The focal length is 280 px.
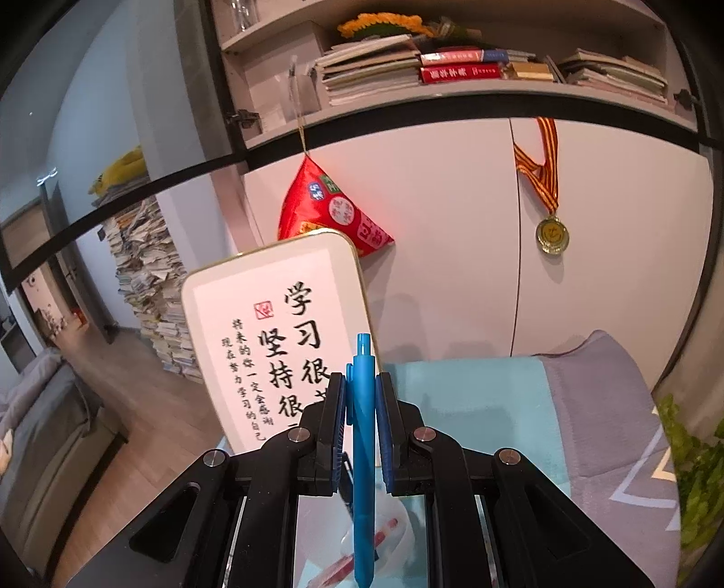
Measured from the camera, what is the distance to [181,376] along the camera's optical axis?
132.9 cm

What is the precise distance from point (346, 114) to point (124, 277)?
50.22 inches

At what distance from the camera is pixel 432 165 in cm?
39.3

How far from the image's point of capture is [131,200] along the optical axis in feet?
0.938

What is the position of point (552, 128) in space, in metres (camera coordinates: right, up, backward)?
(0.298, 0.279, -0.285)

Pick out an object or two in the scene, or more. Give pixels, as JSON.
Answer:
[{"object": "cup", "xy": [398, 534]}]

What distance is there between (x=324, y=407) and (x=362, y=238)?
1.244ft

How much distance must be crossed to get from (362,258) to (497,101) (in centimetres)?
38.4

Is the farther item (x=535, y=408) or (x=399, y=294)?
(x=399, y=294)

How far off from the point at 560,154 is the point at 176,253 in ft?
3.249

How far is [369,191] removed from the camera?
0.448 metres

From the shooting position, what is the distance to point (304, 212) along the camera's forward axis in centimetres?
39.5

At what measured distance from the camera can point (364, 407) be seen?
0.113m

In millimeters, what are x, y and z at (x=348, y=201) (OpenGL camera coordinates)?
(-18, 169, -417)

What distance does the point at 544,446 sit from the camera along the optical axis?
222mm

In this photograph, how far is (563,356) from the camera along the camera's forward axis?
308 mm

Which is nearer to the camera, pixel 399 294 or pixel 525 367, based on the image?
pixel 525 367

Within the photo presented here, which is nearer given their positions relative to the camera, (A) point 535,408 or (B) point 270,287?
(B) point 270,287
